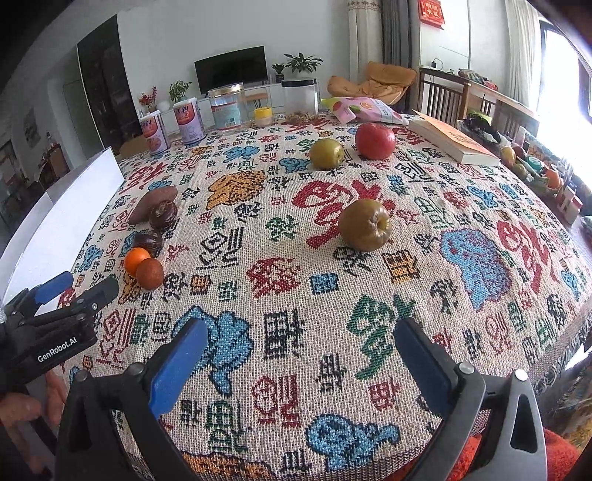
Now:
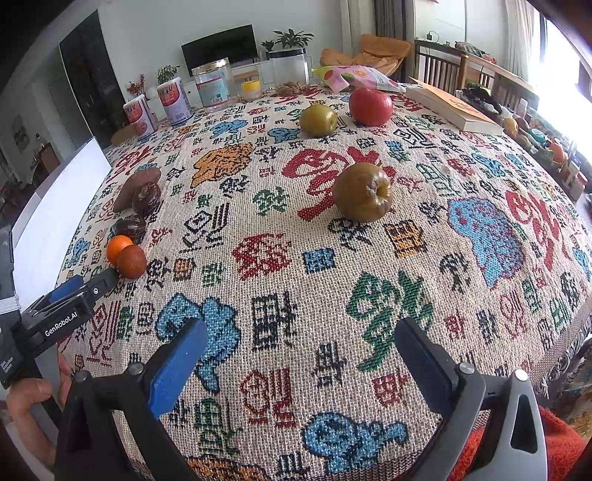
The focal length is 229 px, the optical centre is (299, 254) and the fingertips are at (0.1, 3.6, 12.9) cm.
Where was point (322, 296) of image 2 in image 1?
[326, 314]
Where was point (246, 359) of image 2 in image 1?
[257, 367]
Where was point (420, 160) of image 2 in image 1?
[418, 193]
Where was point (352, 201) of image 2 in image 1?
[355, 233]
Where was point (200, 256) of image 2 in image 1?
[216, 274]
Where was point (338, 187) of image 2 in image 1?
[343, 219]
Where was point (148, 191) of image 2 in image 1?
[166, 209]
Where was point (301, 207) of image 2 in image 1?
[309, 235]
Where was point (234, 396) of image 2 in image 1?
[246, 399]
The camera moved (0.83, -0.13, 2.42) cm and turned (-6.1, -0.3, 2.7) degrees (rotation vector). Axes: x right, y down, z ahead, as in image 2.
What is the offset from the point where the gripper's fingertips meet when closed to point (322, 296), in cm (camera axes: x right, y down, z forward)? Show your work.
Same point in image 1: (326, 314)
Lens distortion: small
With the camera's turn undone = (326, 314) rotated by (6.1, 0.3, -2.7) degrees = (329, 287)
Shift in y = 287 - 296 = -9 px, too small to triangulate
Depth ~ 15.3 cm
Right of the camera = (x - centre x) * depth / focal length = (322 - 299) * 15.3 / 229 = 1.5 cm
Down from the camera = (y - centre y) * depth / focal length = (296 - 254) * 15.3 / 229 = 2.8 cm
From the fingertips = (right, down, depth) - fingertips = (1.5, 2.8, 15.3) - (0.1, 3.6, 12.9) = (1.4, -0.8, 2.4) cm
Would the fingertips close on that exact spot? no
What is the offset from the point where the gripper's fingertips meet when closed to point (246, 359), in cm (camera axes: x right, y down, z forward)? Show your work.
Same point in image 1: (257, 367)
Lens distortion: too large to triangulate
Depth ~ 13.2 cm
Right of the camera ~ -3.4 cm
Down from the camera ~ 6.7 cm
From the fingertips = (right, down, depth) - fingertips = (-3.4, 6.7, 13.2) - (0.1, 3.6, 12.9) = (-3.5, 3.1, 0.3) cm
Would the fingertips close on that exact spot? no
